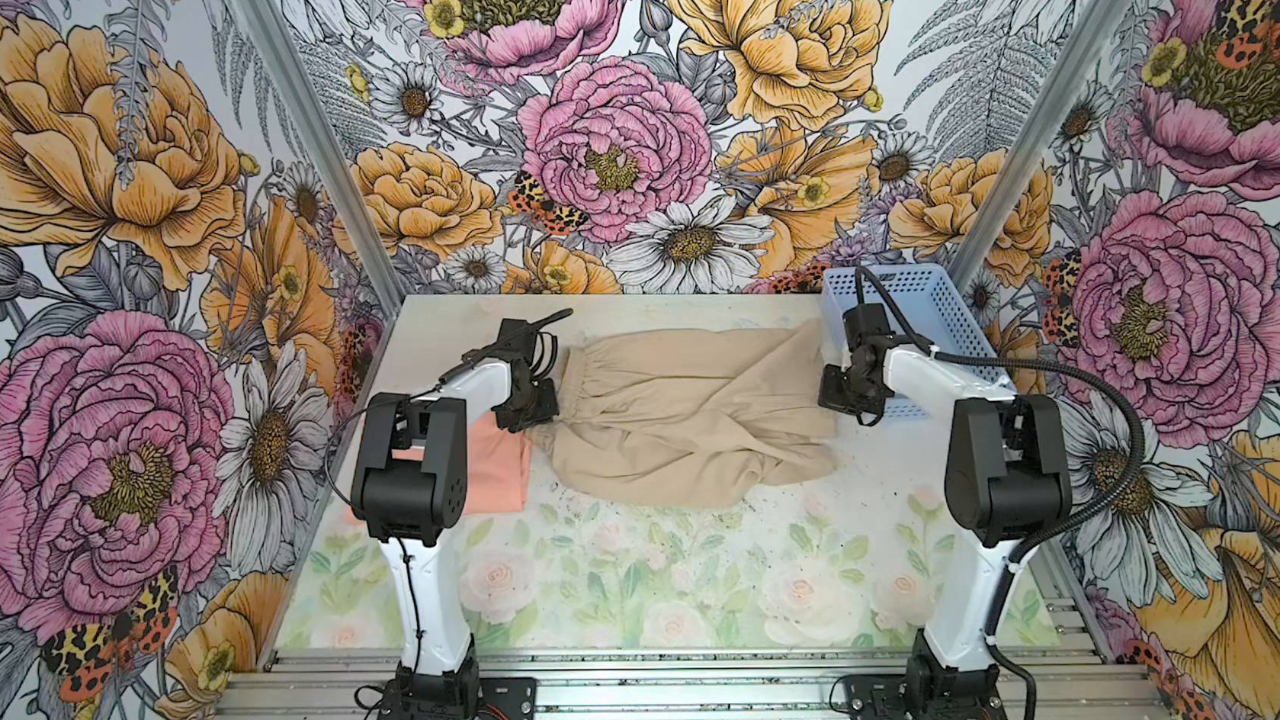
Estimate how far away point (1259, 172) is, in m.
0.642
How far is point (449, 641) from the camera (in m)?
0.641
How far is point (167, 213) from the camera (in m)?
0.678
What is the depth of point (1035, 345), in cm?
100.6
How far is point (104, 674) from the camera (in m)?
0.603
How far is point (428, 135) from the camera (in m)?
0.990
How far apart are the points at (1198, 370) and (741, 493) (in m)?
0.612
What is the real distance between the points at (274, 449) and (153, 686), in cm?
32.1
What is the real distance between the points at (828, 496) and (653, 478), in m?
0.289
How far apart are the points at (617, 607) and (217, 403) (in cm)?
60.8
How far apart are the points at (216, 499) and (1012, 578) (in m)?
0.945
